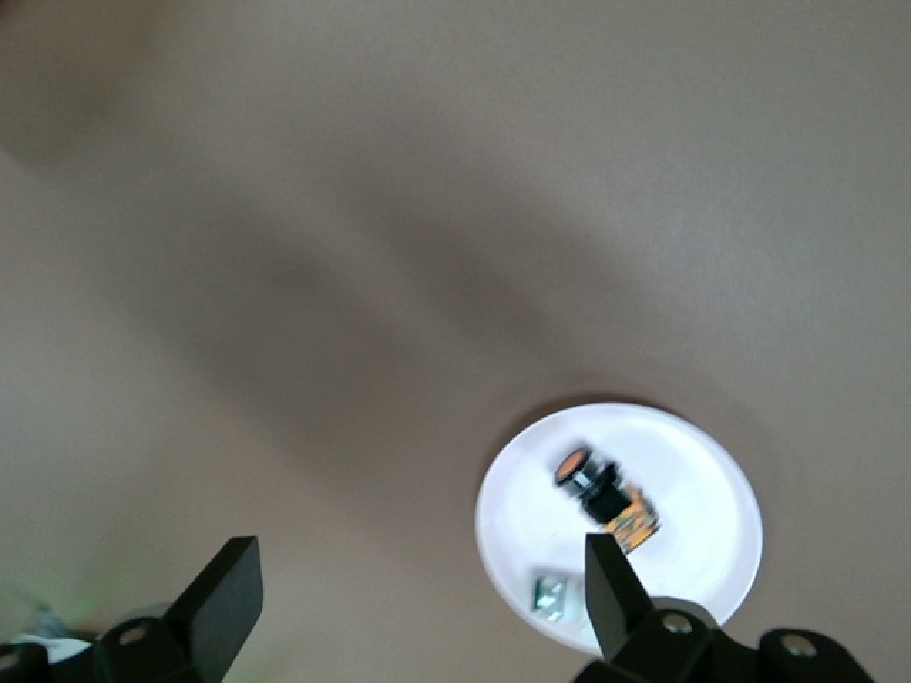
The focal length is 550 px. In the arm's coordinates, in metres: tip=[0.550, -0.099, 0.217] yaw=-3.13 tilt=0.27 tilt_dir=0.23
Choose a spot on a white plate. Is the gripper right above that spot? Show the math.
White plate: pixel (701, 558)
Going straight down, the gripper lands at: (526, 373)
Error right in the image ≈ 0.120 m
Error up in the image ≈ -0.123 m
Image right, in the arm's axes = (cos(yaw), sin(yaw)) = (cos(-3.13), sin(-3.13)) = (-1.000, -0.012)
Image up, in the arm's axes = (-sin(yaw), cos(yaw)) = (0.012, -1.000)
Move = error right × image right + error up × image up = 0.120 × (-1.000, -0.012) + (-0.123) × (0.012, -1.000) = (-0.121, 0.122) m
New position = tip + move = (0.550, -0.099) + (-0.121, 0.122) = (0.429, 0.023) m
Length of the move = √((-0.121)² + 0.122²) = 0.172 m
Lined up (within 0.02 m)? 0.172 ≥ 0.02, so no
